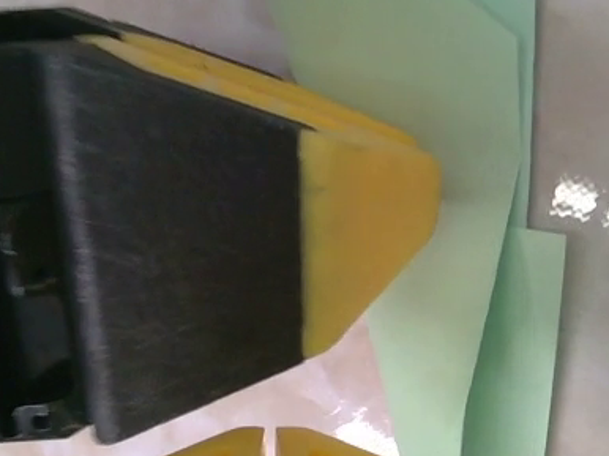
Input: depth of the sheet seen at (x=458, y=73)
Roughly is fine.
Output: 12 centimetres
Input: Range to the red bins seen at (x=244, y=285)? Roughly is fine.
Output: no red bins visible
